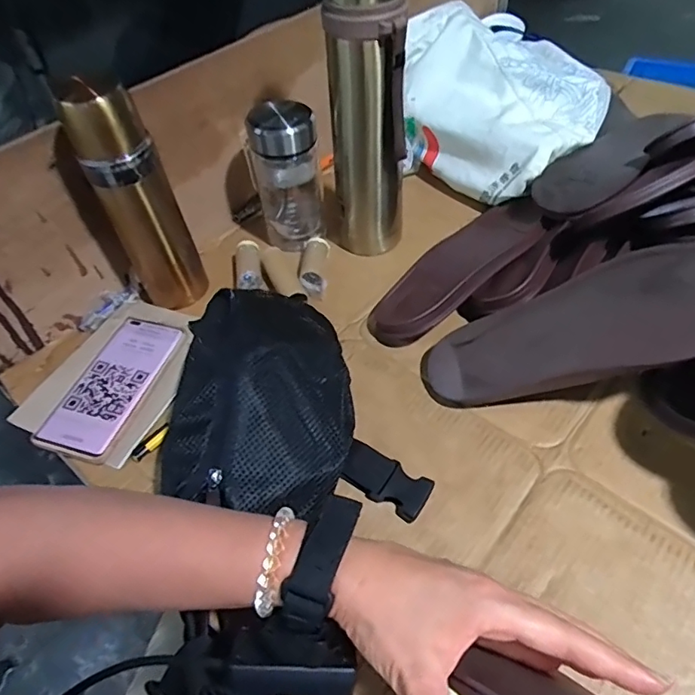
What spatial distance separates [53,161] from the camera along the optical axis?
19.33 inches

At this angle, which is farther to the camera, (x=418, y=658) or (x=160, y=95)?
(x=160, y=95)

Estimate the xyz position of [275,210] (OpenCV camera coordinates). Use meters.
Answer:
(-0.090, -0.171, 0.643)

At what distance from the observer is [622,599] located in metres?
0.37

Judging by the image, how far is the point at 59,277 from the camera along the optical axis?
1.819 ft

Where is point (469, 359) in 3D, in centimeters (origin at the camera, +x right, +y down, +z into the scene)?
(11.3, 1.1, 47.8)

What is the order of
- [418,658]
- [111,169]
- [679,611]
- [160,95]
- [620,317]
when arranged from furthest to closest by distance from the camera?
[160,95] → [111,169] → [620,317] → [679,611] → [418,658]

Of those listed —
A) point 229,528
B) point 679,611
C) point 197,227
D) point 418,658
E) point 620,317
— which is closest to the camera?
point 418,658

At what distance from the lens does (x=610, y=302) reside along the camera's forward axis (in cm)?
42.2

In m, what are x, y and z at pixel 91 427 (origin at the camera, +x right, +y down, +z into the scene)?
(-0.240, 0.075, 0.482)

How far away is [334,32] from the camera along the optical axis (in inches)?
18.80

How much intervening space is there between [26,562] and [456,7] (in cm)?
79.0

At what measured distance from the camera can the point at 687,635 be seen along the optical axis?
35.2cm

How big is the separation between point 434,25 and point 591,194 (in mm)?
344

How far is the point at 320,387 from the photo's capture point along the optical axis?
43.8 cm

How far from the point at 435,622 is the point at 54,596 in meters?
0.20

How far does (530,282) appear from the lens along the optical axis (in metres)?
0.52

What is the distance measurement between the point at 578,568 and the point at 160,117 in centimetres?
57.0

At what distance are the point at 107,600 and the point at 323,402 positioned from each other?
208 millimetres

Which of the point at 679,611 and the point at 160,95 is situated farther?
the point at 160,95

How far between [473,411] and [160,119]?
0.44m

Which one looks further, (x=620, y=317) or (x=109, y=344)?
(x=109, y=344)

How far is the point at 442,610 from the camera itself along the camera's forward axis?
0.847ft
